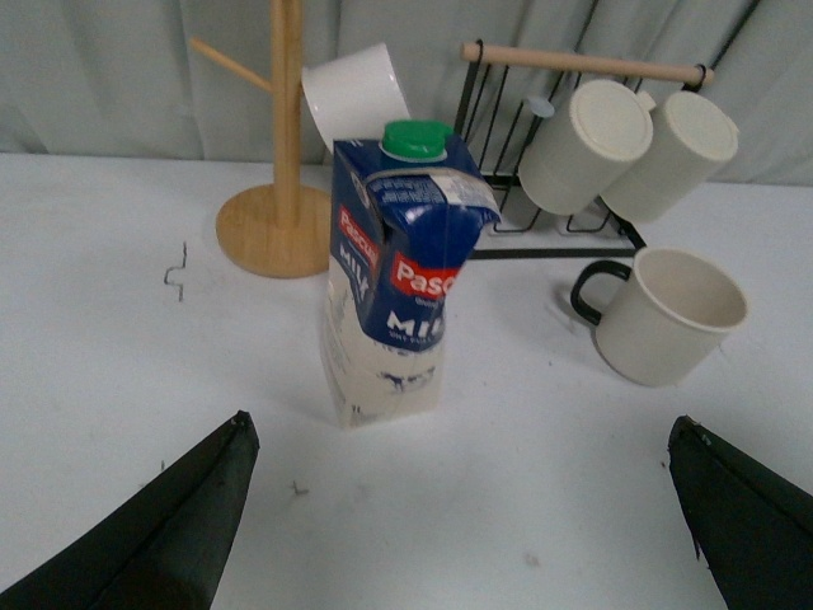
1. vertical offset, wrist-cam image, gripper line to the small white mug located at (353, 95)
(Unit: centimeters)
up by 2.3
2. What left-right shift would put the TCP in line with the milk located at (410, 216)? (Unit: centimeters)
left by 0.7
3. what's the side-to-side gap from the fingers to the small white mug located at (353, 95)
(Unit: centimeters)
left by 4.6
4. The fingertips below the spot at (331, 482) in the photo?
No.
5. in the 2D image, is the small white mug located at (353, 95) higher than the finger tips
Yes.
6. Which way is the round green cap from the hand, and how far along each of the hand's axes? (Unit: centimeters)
left by 0.4, up by 2.1 and forward by 16.4
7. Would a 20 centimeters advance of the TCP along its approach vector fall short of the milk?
No.
